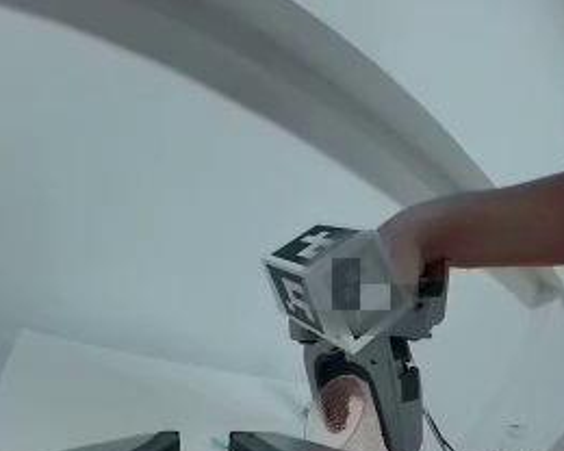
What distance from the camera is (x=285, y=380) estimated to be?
2.671 ft

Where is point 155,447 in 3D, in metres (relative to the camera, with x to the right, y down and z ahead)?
(-0.036, 0.066, 0.079)

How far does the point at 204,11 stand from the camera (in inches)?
23.79

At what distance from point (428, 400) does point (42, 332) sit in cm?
140.7

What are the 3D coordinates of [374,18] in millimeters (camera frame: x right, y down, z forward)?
(197, -419, 636)

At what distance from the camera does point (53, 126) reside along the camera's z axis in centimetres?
50.0

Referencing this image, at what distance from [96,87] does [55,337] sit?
1.592 ft

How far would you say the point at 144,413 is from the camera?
0.425 metres

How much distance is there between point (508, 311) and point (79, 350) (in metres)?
1.736

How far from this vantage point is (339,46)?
629 mm

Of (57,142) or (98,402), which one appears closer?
(98,402)

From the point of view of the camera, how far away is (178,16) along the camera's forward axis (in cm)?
58.3

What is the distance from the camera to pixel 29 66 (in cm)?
46.4

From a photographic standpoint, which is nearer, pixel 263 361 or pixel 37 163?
pixel 37 163

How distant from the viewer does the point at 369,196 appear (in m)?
0.871

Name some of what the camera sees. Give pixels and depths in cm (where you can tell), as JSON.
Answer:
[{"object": "desk", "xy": [74, 393], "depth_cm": 38.3}, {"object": "cup", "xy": [337, 410]}]

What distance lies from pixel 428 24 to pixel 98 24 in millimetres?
699

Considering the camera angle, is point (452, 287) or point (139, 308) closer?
point (139, 308)
